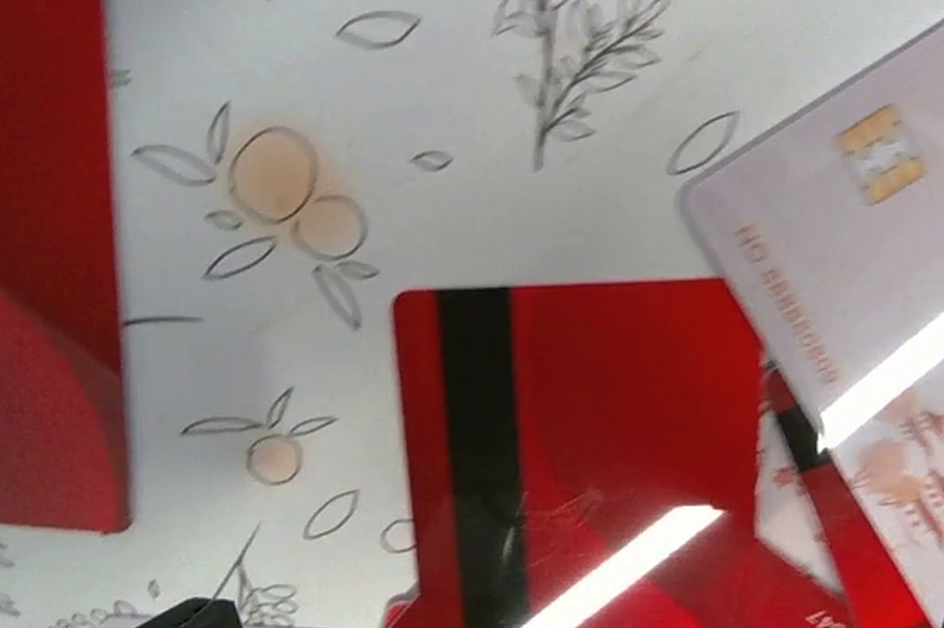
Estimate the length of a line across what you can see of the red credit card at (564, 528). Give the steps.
Physical size ≈ 5.3 cm
Edges: (416, 535), (751, 520)
Apparent size = √((751 − 416)² + (535 − 520)²) = 335 px
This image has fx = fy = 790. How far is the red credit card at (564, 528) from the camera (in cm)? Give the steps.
Distance from the camera = focal length × physical size / apparent size = 790 × 5.3 / 335 = 12.5 cm
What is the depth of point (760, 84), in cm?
10.6
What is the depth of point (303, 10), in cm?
10.1
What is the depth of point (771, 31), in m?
0.104
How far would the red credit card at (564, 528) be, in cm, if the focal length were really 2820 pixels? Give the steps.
Distance from the camera = focal length × physical size / apparent size = 2820 × 5.3 / 335 = 44.6 cm
